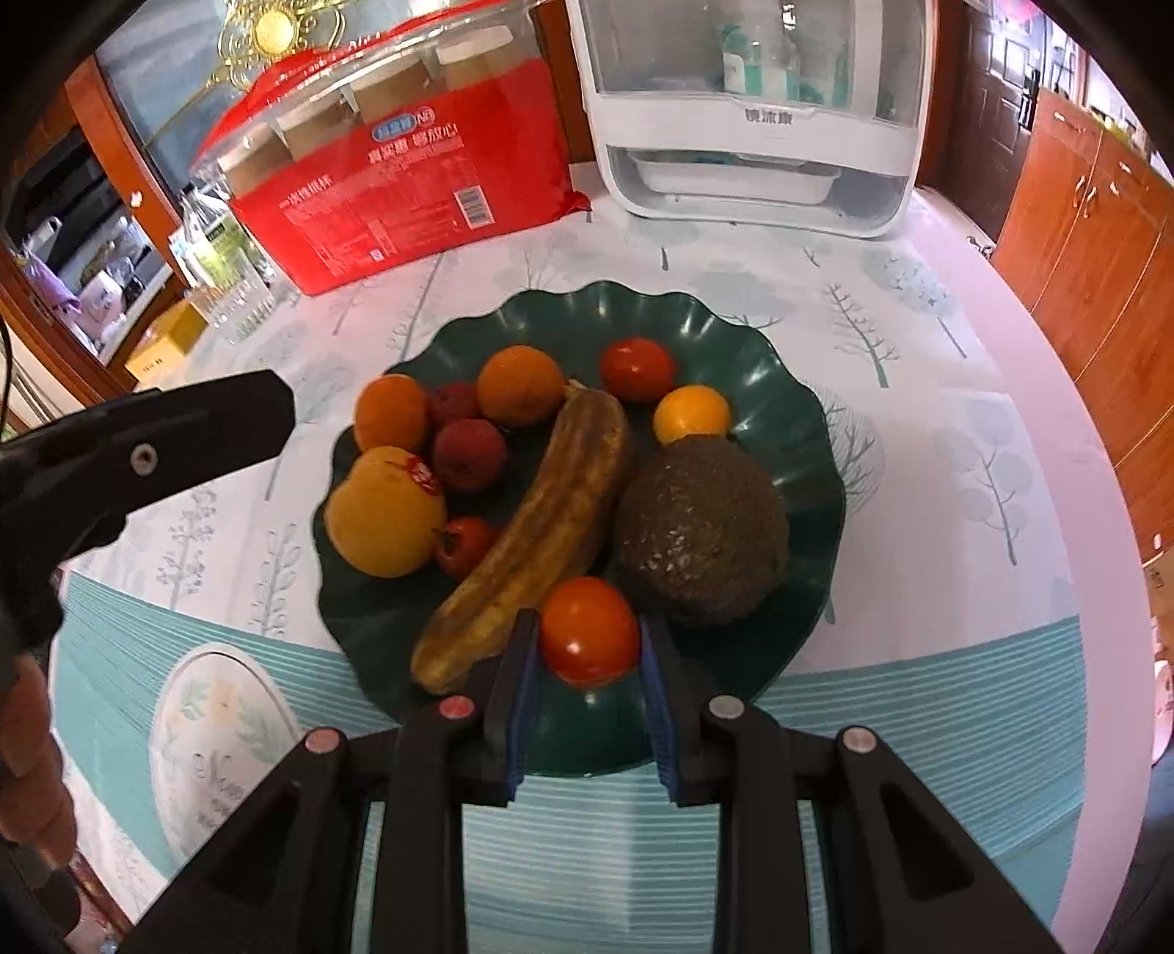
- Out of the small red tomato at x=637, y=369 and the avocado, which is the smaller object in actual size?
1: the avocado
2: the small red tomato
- 2
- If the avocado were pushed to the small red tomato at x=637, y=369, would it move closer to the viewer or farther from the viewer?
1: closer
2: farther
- 2
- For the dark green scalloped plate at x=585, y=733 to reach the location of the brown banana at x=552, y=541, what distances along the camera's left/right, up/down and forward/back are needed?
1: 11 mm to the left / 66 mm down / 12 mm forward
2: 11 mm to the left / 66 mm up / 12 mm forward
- 2
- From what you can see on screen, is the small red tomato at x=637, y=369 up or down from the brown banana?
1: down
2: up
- 2
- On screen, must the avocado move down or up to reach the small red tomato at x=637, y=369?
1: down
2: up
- 2
